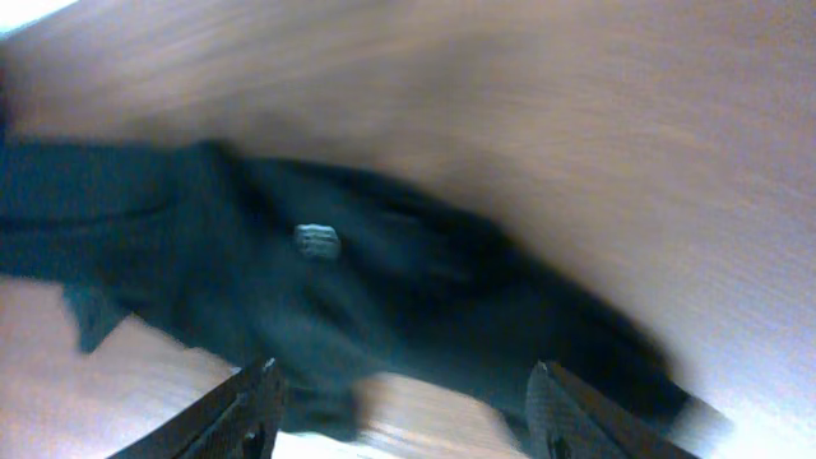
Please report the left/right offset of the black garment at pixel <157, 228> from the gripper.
19.5 cm to the left, approximately.

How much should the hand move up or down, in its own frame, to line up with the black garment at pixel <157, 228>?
The gripper's vertical error to the black garment at pixel <157, 228>, expressed in its own frame, is 6.3 cm down.

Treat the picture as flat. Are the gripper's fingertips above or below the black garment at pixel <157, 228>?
The gripper's fingertips appear below the black garment at pixel <157, 228> in the picture.

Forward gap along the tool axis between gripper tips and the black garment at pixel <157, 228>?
The black garment at pixel <157, 228> is 21.9 cm ahead.

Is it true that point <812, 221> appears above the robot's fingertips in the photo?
Yes.

